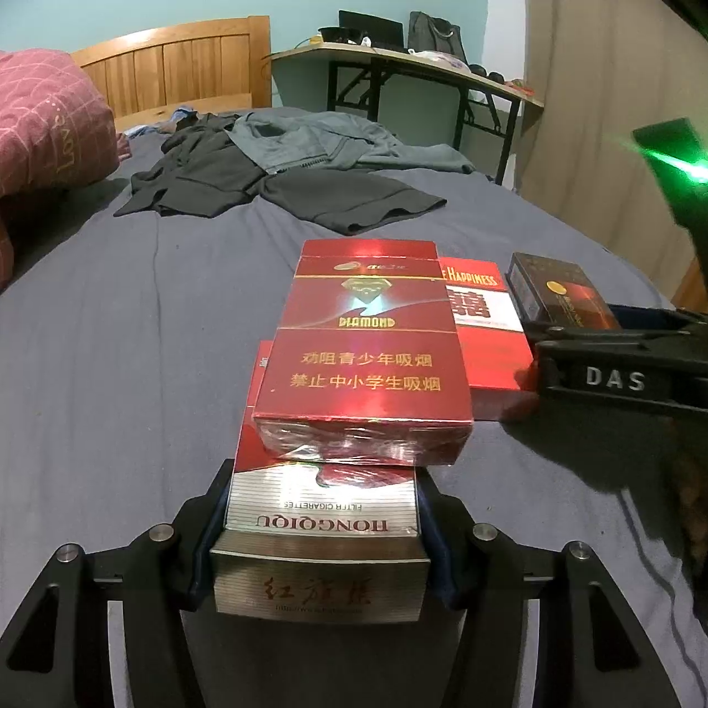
I'd like to know the width of the shiny red box at (365, 373).
a. 3.0 centimeters b. 5.6 centimeters
b
Which one is closer to the lens, the grey bed sheet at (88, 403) or the shiny red box at (365, 373), in this image?
a. the grey bed sheet b. the shiny red box
b
